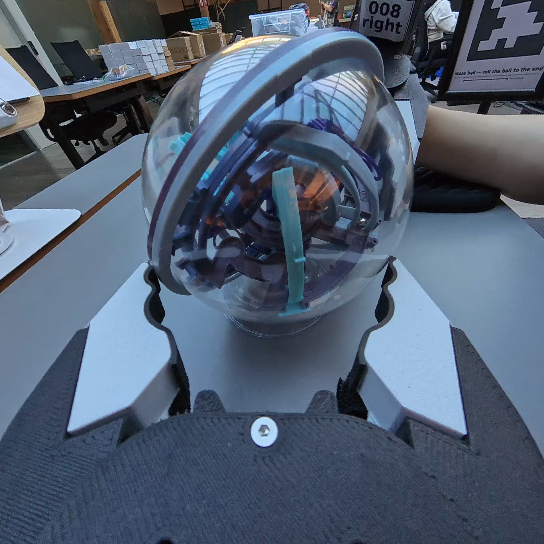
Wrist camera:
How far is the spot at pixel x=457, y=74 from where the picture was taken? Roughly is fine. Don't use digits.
sixty-seven centimetres
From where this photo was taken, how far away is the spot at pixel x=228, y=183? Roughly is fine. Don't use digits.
nine centimetres
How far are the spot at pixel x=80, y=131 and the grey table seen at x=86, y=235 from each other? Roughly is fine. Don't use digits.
two hundred sixty-seven centimetres
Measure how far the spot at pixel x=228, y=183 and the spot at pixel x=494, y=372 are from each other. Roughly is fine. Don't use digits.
twenty-one centimetres
